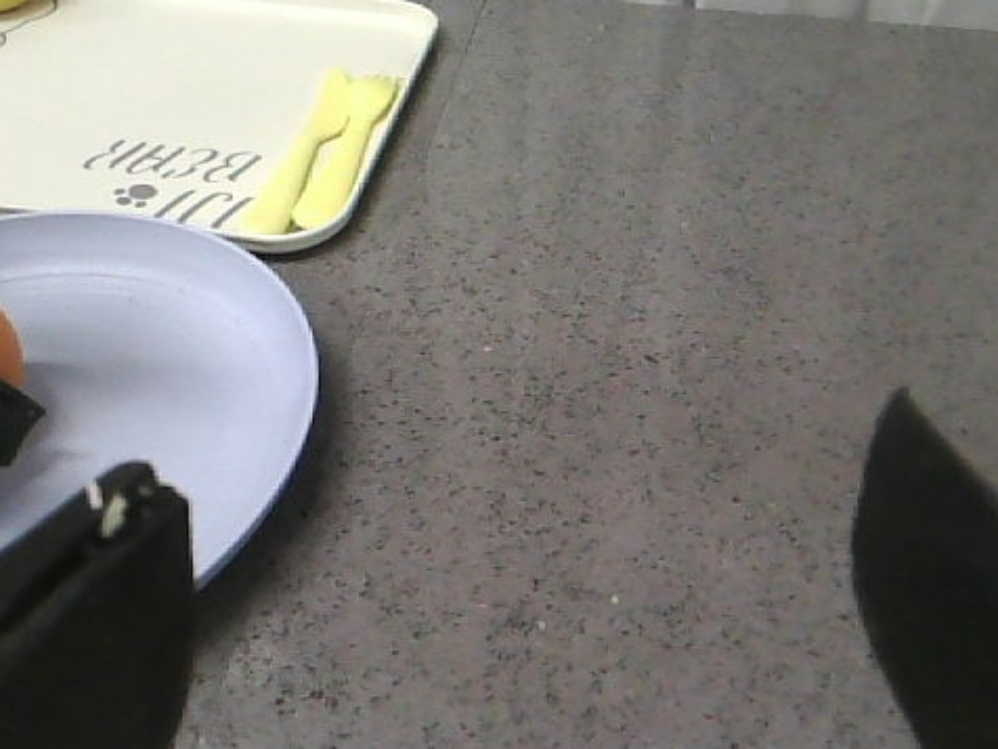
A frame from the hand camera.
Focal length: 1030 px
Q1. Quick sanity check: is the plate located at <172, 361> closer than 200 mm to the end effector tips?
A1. No.

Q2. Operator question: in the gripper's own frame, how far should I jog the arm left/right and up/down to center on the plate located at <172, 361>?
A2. Left 132 mm; down 116 mm.

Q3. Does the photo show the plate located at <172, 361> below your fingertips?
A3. No.

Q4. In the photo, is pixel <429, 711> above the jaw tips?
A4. No.

